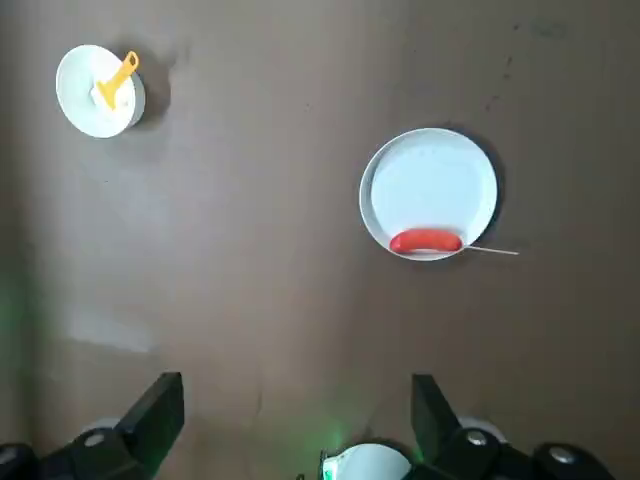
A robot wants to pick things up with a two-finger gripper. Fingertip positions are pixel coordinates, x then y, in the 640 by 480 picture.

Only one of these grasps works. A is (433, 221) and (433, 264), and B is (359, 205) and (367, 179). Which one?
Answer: A

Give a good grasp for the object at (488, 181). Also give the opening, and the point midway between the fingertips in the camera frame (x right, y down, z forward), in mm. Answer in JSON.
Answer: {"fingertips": [[457, 177], [494, 154]], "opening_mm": 54, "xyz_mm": [208, -102, 521]}

